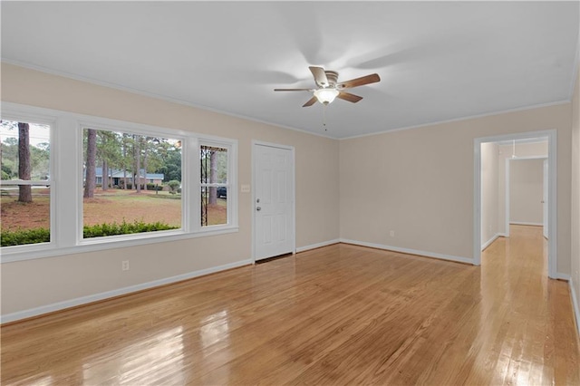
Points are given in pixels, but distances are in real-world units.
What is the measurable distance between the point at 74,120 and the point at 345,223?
17.2ft

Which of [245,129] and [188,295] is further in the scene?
[245,129]

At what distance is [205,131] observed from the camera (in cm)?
413

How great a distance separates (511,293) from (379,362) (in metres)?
2.41

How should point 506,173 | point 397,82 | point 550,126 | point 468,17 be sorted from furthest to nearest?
point 506,173 → point 550,126 → point 397,82 → point 468,17

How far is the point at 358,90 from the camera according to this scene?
3.41 metres

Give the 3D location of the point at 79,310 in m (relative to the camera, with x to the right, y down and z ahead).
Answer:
(-2.23, 1.24, 2.91)

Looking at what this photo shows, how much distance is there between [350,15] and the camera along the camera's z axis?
1.96 meters

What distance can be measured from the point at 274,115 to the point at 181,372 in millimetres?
3690

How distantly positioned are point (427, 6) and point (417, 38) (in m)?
0.40

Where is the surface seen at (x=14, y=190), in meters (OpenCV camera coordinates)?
(-2.78, -0.02, 2.78)

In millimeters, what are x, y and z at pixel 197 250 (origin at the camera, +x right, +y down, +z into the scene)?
(-1358, 841, 4023)

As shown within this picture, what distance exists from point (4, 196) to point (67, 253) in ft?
2.59

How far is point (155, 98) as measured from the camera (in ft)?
11.9

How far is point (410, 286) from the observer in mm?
3609

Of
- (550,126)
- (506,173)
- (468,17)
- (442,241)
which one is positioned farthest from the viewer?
(506,173)

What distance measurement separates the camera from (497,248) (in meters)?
5.74

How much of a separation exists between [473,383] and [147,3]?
334cm

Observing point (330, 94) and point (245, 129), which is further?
point (245, 129)

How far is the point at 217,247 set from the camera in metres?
4.26

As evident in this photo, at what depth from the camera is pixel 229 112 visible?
14.4 feet

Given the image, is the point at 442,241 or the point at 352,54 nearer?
the point at 352,54

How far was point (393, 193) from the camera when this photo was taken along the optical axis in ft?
18.5
